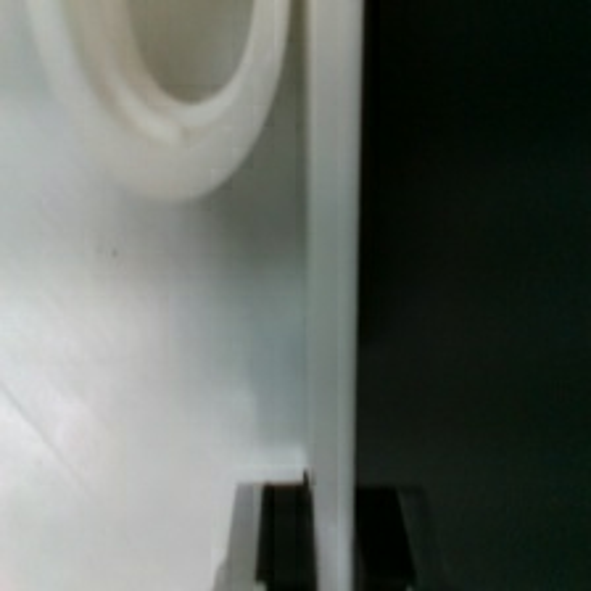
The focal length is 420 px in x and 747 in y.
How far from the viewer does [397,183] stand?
0.12m

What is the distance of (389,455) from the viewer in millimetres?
134

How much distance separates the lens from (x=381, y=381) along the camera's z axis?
0.13m

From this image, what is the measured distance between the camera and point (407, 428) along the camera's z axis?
0.13 metres

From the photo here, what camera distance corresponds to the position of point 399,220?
4.74 inches

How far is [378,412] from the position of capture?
0.13 meters

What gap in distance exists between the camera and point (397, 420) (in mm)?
132

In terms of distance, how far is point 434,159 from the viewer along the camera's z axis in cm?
11.8

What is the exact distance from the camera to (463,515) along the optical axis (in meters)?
0.14
